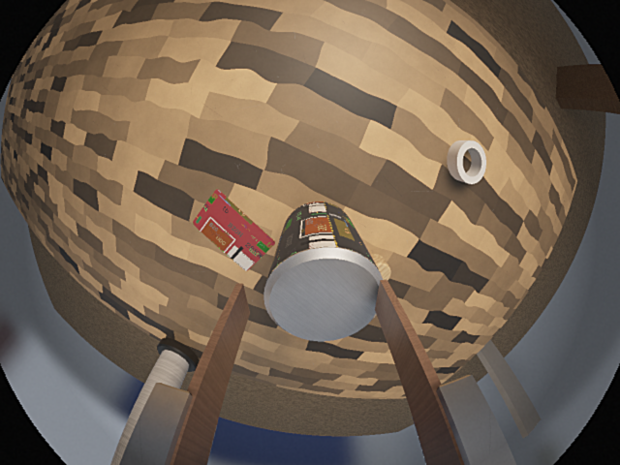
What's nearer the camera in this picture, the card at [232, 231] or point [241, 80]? Point [241, 80].
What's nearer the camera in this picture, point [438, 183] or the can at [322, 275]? The can at [322, 275].
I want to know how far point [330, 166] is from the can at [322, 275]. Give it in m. About 0.121 m.
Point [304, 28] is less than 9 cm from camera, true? No.
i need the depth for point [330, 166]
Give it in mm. About 193 mm.
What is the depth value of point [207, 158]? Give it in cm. About 18.7 cm.
